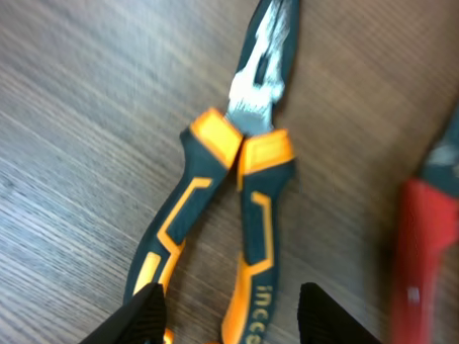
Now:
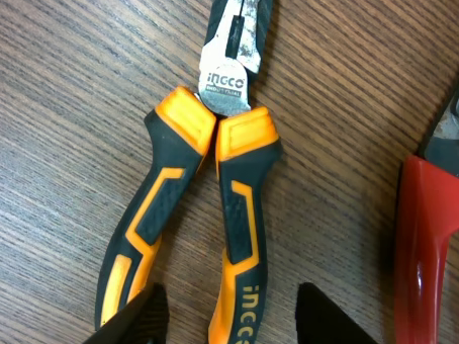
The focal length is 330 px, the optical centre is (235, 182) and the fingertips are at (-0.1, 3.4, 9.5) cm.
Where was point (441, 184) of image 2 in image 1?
[436, 204]
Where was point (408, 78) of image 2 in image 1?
[408, 111]
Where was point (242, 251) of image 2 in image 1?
[259, 254]
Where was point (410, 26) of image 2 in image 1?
[411, 67]
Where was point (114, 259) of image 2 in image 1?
[145, 256]
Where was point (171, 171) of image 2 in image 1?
[200, 181]
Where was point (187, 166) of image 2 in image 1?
[214, 177]
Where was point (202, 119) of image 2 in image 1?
[230, 138]
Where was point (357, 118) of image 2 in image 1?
[365, 142]
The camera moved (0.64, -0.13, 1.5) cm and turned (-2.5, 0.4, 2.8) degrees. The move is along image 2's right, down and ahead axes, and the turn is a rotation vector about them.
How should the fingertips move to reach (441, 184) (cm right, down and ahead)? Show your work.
Match in image 1: (436, 204)
Lens distortion: small
Corrected for the turn = (436, 204) rotated by (2.5, -0.4, -2.8) degrees = (433, 180)
Parallax in x = 433 - 441 = -8 px, too small to triangulate
Estimated depth: about 10.4 cm
Right of the camera = (x - centre x) * depth / focal length = (441 - 235) * 10.4 / 330 = 6.5 cm
Down from the camera = (y - centre y) * depth / focal length = (184 - 182) * 10.4 / 330 = 0.1 cm
Offset = (right, down, depth) - fingertips = (6.5, 0.1, 10.4) - (-0.1, 3.4, 9.5) = (6.6, -3.3, 0.9) cm
Would the fingertips close on that exact spot? no
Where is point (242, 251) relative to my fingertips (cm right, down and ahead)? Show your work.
Match in image 1: (259, 254)
Lens distortion: small
Corrected for the turn = (259, 254) rotated by (2.5, -0.4, -2.8) degrees = (260, 238)
Parallax in x = 260 - 242 = 18 px
Pixels from centre = 260 - 235 = 25 px
Depth = (focal length * move right - pixels from centre * move ahead) / parallax = (330 * 0.64 - 25 * 1.5) / 18 = (211.2 - 37.5) / 18 = 173.7 / 18 = 9.6 cm
Right of the camera = (x - centre x) * depth / focal length = (242 - 235) * 9.6 / 330 = 0.2 cm
Down from the camera = (y - centre y) * depth / focal length = (251 - 182) * 9.6 / 330 = 2.0 cm
Offset = (right, down, depth) - fingertips = (0.2, 2.0, 9.6) - (-0.1, 3.4, 9.5) = (0.3, -1.4, 0.1) cm
Would the fingertips close on that exact spot? maybe
